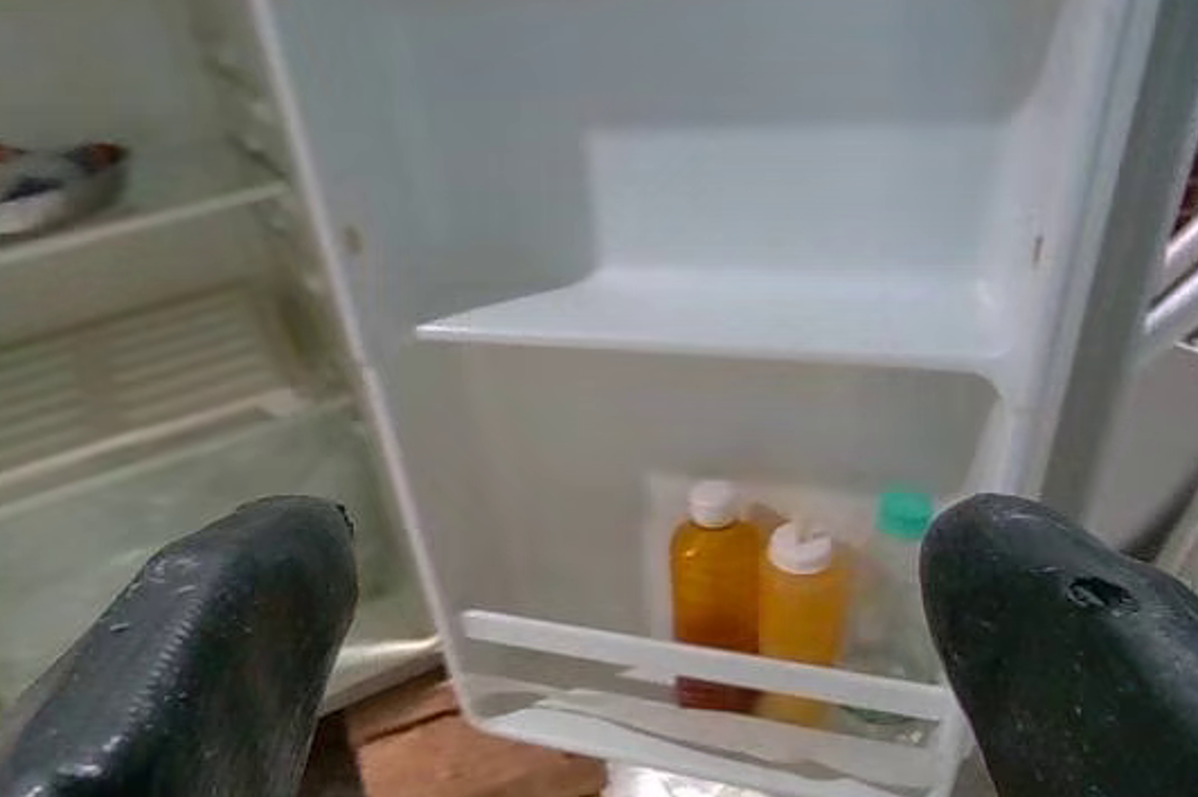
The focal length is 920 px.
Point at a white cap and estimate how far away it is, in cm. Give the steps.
Location: (800, 554)
Edge pixels: (769, 548), (832, 548)
Span in the image = 832 - 769 = 63 px
Real span ≈ 3.8 cm
Distance = focal length × real span / span in the image = 920 × 3.8 / 63 = 55.5 cm
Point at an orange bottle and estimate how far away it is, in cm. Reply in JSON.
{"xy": [717, 550], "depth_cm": 59.8}
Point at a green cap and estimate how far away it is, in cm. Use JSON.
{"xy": [906, 509], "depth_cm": 52.4}
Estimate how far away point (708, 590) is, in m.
0.614
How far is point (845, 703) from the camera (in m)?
0.578
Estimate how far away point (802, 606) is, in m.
0.579
